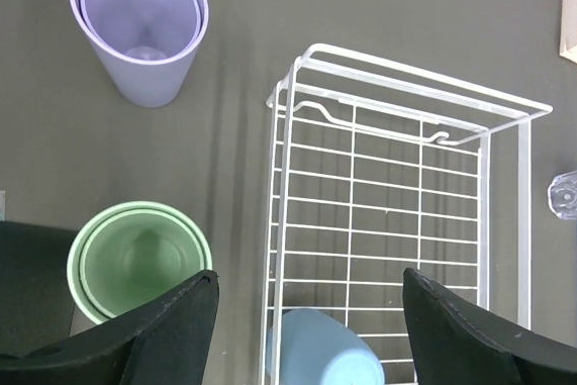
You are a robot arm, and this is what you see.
(1) If the gripper must move away from the green cup at (135, 250), should it shift right or left in this view?
Solution: right
(2) Is a leftward move in the image the correct choice for getting from the green cup at (135, 250) to the light-blue plastic cup at (331, 371)?
Solution: no
(3) Should a planner that only sees the right half of the picture be able to grasp the rack at (380, 146)?
Solution: yes
